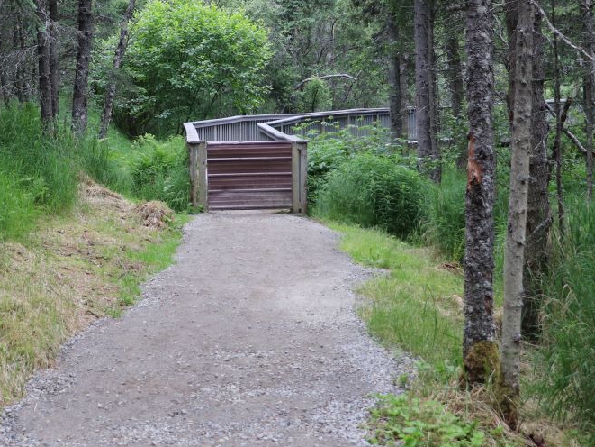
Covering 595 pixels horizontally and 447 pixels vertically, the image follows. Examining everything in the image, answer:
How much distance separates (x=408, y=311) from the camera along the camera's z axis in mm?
6815

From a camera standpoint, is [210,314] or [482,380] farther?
[210,314]

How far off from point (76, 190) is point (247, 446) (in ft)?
22.6

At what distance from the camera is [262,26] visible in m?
27.9

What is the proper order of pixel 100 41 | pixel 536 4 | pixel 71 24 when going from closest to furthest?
pixel 536 4, pixel 71 24, pixel 100 41

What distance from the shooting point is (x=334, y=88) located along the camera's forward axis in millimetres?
30830

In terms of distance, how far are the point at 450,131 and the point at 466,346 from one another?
1070 cm

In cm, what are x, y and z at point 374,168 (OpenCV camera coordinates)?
(138, -103, 1293)

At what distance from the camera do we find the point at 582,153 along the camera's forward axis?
27.1 ft

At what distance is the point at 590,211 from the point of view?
294 inches

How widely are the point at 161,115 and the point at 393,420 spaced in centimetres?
2083

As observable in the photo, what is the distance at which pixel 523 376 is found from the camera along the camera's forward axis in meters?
5.74

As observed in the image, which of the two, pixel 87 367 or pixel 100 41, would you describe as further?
pixel 100 41

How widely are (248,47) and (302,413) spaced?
2149cm

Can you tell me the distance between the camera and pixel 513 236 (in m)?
4.51

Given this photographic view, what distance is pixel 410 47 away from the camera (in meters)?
16.1

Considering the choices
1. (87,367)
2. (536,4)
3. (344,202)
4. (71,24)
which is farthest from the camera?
(71,24)

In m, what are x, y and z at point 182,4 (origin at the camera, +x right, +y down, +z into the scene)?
(-4.25, -8.07, 24.87)

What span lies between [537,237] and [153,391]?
3.65 m

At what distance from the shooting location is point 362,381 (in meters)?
5.38

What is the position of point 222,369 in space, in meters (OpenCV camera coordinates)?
(-0.60, 1.14, 5.54)

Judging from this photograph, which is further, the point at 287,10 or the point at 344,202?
the point at 287,10

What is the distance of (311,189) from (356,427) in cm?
1058
